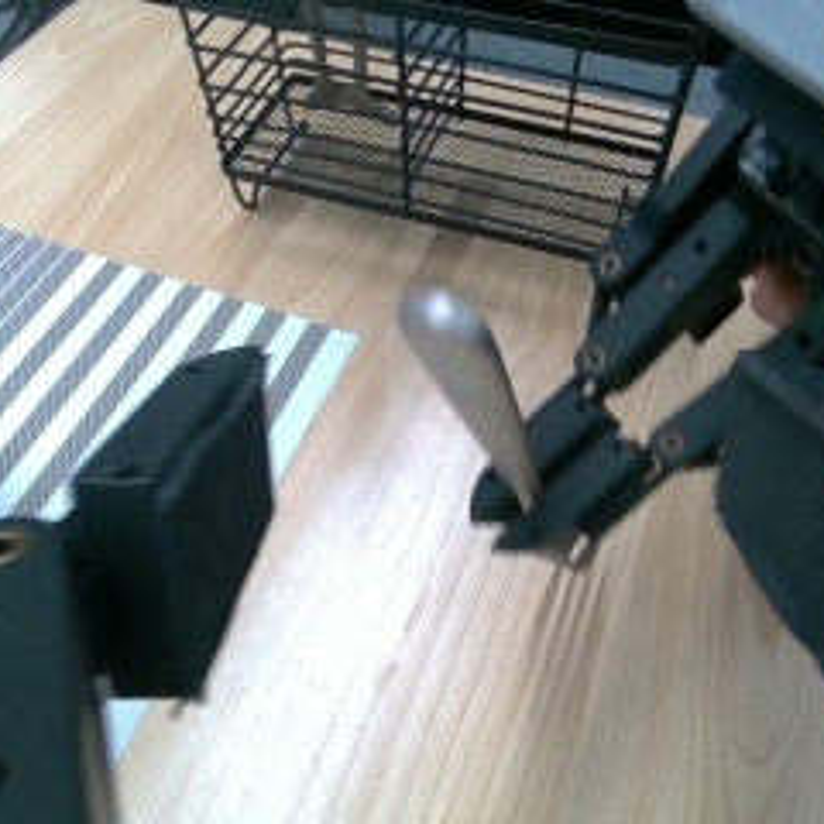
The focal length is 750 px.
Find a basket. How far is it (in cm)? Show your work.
Position in the image: (537, 166)
Edge pixels: (214, 128), (674, 128)
Size in the image = 674 − 214 = 460 px
Physical size ≈ 25.5 cm
Depth = focal length × physical size ÷ size in the image = 750 × 25.5 ÷ 460 = 41.6 cm
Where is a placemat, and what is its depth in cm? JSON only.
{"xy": [1, 338], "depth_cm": 34.1}
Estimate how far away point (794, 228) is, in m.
0.154
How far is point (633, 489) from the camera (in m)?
0.170
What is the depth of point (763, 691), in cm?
25.4
